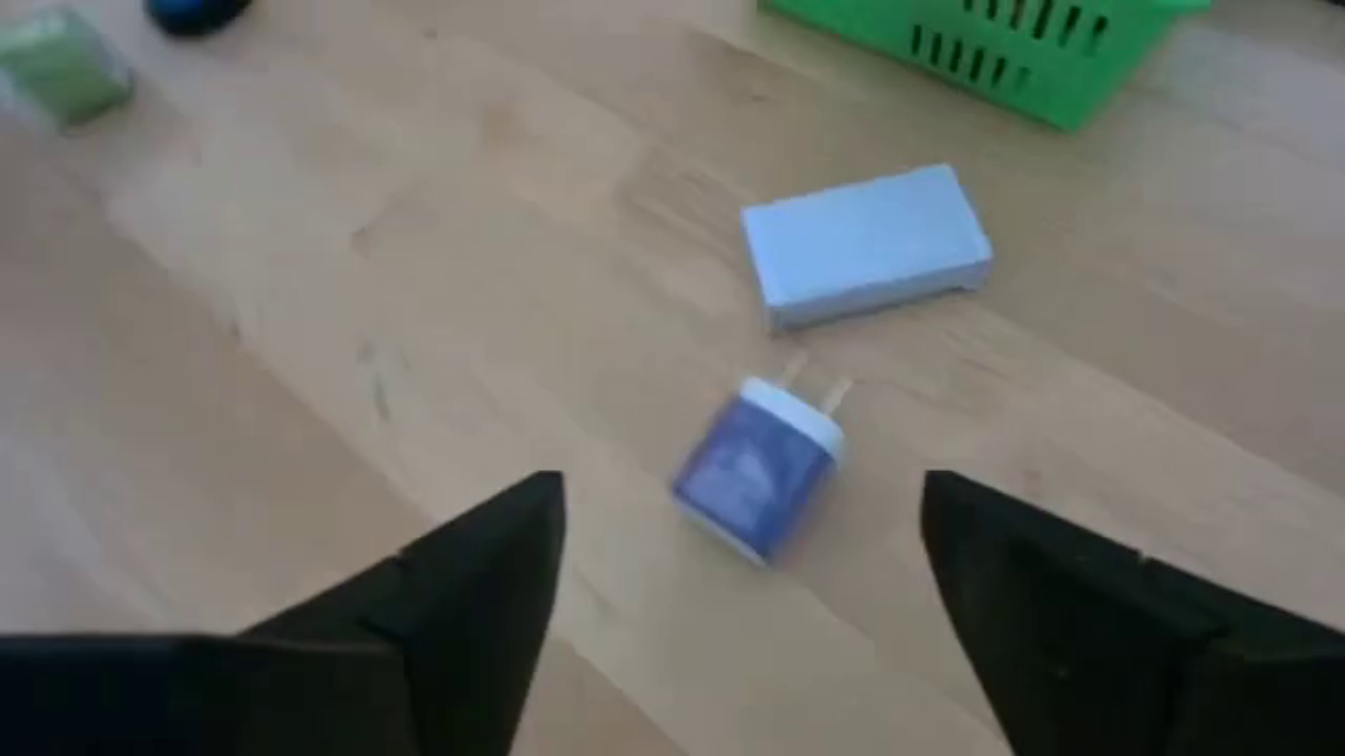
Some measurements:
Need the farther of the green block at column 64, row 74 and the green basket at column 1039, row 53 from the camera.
the green block

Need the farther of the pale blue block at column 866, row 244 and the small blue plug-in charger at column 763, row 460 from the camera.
the pale blue block

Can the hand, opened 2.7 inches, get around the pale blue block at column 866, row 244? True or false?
true

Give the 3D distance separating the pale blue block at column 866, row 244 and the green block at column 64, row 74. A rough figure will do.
12 inches

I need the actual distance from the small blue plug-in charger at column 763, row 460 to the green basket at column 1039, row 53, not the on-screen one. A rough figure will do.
6 inches

